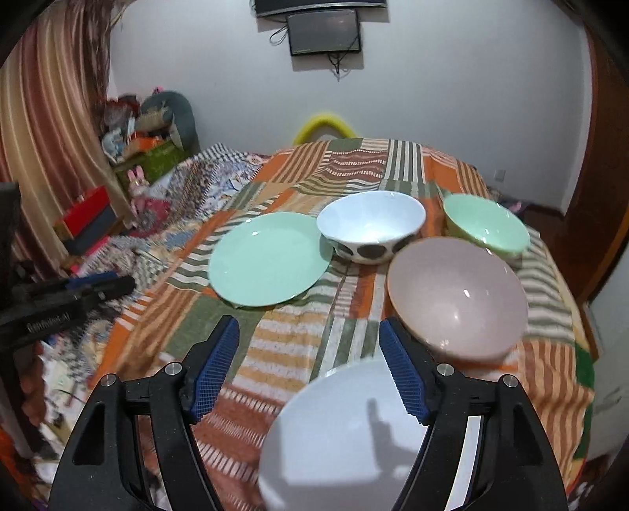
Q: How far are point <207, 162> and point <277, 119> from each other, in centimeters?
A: 73.7 cm
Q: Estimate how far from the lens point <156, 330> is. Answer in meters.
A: 0.286 m
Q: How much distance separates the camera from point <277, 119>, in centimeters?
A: 135.2 cm
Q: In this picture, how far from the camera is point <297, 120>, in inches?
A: 52.7 in
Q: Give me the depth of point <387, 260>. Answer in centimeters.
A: 28.2 cm
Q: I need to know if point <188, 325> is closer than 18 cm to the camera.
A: No
